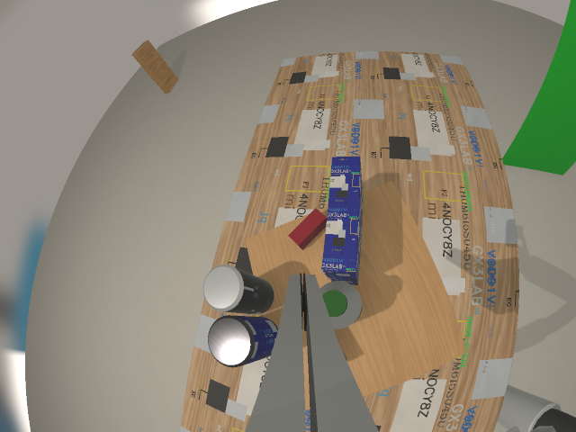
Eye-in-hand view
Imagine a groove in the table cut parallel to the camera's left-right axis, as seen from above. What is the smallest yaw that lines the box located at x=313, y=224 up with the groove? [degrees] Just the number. 42
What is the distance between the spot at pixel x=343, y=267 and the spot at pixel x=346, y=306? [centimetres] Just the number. 4.7
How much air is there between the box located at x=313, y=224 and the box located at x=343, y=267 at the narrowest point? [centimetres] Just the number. 1.8
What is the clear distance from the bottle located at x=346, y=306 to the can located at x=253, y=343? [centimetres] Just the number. 8.2
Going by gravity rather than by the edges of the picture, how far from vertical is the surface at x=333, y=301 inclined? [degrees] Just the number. 90
